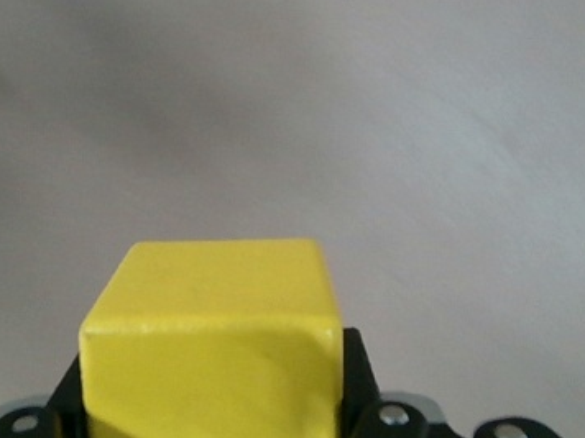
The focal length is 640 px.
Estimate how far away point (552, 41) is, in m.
0.350
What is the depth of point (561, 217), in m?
0.360
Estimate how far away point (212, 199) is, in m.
0.374
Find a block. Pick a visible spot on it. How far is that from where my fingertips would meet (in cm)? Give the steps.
Where the fingertips would meet: pixel (225, 358), depth ≈ 16.4 cm
Block: pixel (214, 338), depth ≈ 11.3 cm
Forward = object depth − fingertip depth = 11.3 − 16.4 = -5.1 cm
Right of the fingertips ≈ 0.1 cm
Down from the fingertips ≈ -2.2 cm
Total distance = √(forward² + right² + down²) = √((-5.1)² + 0.1² + (-2.2)²) = 5.6 cm
